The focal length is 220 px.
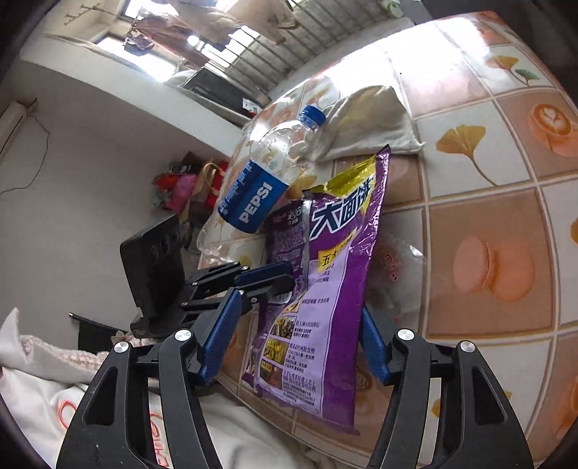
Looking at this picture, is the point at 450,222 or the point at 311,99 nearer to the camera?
the point at 450,222

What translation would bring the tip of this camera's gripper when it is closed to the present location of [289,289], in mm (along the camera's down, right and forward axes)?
(6, -6, 56)

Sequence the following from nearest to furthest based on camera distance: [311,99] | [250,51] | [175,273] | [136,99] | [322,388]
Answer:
[322,388]
[175,273]
[311,99]
[136,99]
[250,51]

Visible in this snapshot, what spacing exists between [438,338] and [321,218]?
132mm

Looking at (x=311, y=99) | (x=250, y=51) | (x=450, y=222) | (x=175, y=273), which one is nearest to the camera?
(x=450, y=222)

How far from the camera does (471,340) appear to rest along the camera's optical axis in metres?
0.095

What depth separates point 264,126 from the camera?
437 mm

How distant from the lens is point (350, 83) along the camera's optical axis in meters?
0.274

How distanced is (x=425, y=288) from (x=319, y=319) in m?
0.077

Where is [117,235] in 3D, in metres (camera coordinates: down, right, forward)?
(-0.034, -1.312, 1.244)

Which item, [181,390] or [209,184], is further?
[209,184]

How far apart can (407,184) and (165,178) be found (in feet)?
5.124

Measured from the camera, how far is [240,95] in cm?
158.7

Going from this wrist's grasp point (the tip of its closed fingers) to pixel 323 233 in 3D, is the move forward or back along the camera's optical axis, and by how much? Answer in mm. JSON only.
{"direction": "forward", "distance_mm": 49}

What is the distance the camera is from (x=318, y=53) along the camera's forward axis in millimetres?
1698

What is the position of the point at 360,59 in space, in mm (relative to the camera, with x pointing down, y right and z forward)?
(-316, 113, 281)

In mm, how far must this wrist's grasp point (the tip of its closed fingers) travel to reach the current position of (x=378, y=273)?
71

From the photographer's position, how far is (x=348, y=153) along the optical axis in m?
0.226

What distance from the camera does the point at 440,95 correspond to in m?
0.158

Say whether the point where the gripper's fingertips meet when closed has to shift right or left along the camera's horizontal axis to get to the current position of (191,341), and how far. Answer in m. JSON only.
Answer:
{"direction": "left", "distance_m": 0.040}

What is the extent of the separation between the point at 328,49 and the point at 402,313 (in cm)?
241.1

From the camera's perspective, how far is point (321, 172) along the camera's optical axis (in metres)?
0.247

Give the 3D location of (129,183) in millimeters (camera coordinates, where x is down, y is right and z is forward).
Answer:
(-431, -1274, 1316)

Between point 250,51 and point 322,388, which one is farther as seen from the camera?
point 250,51

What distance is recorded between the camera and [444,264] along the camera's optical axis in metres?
0.126

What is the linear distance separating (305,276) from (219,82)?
202.4 centimetres

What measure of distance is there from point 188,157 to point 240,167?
1.209 metres
